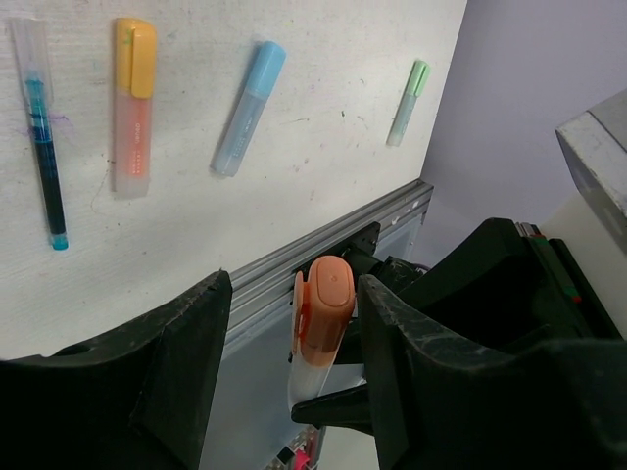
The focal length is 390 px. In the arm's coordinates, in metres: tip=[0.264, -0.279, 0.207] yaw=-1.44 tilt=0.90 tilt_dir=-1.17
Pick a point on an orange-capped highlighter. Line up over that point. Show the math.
Orange-capped highlighter: at (323, 299)
Spot straight below the gripper: (71, 146)
Gap right in the image ≈ -0.012 m (as if seen from straight overhead; perspective puts the point's pixel right of the landing spot)
Gap up in the image ≈ 0.017 m (as if seen from straight overhead; perspective puts the point's pixel below the landing spot)
Image right, in the arm's axes = (cos(yaw), sin(yaw)) = (cos(-1.44), sin(-1.44)) = (0.130, -0.991)
Image up, in the arm's axes = (-sin(yaw), cos(yaw)) = (0.991, 0.130)
Move = gap right × image right + gap up × image up = -0.012 × (0.130, -0.991) + 0.017 × (0.991, 0.130) = (0.015, 0.014) m
Goal = tip + move = (0.264, -0.279) + (0.015, 0.014) = (0.279, -0.265) m
Length of the move = √(0.015² + 0.014²) = 0.021 m
Already lined up (within 0.02 m)? 0.021 ≥ 0.02, so no
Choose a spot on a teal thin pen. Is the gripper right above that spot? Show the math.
Teal thin pen: at (29, 31)
Spot straight below the gripper: (71, 146)
Gap right in the image ≈ 0.003 m
Gap up in the image ≈ 0.067 m
Image right, in the arm's axes = (cos(yaw), sin(yaw)) = (cos(-1.44), sin(-1.44)) = (0.130, -0.991)
Image up, in the arm's axes = (-sin(yaw), cos(yaw)) = (0.991, 0.130)
Move = gap right × image right + gap up × image up = 0.003 × (0.130, -0.991) + 0.067 × (0.991, 0.130) = (0.067, 0.006) m
Goal = tip + move = (0.264, -0.279) + (0.067, 0.006) = (0.331, -0.273) m
Length of the move = √(0.067² + 0.006²) = 0.067 m
Lined up (within 0.02 m)? 0.067 ≥ 0.02, so no
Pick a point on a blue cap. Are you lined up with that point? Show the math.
Blue cap: at (270, 56)
Spot straight below the gripper: (71, 146)
Gap right in the image ≈ 0.164 m
Gap up in the image ≈ 0.028 m
Image right, in the arm's axes = (cos(yaw), sin(yaw)) = (cos(-1.44), sin(-1.44)) = (0.130, -0.991)
Image up, in the arm's axes = (-sin(yaw), cos(yaw)) = (0.991, 0.130)
Move = gap right × image right + gap up × image up = 0.164 × (0.130, -0.991) + 0.028 × (0.991, 0.130) = (0.049, -0.159) m
Goal = tip + move = (0.264, -0.279) + (0.049, -0.159) = (0.313, -0.438) m
Length of the move = √(0.049² + (-0.159)²) = 0.166 m
Lined up (within 0.02 m)? 0.166 ≥ 0.02, so no
